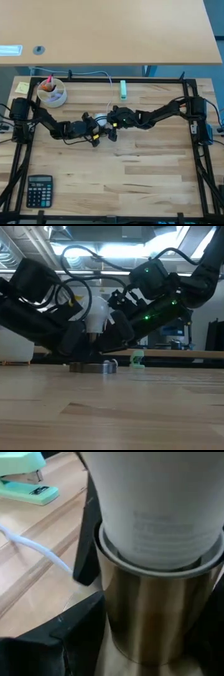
For the green stapler at [13, 477], what's the left/right correction for the gripper?
A) 0.151m to the left
B) 0.151m to the right
A
Tool tip moves 0.4m along its heading. Still short of the green stapler at [13, 477] afterwards?
A) Yes
B) No
B
Please report the up or down distance, in the wrist camera image, between the gripper's pointing line and the green stapler at [13, 477].
A) 0.073m down
B) 0.073m up
B
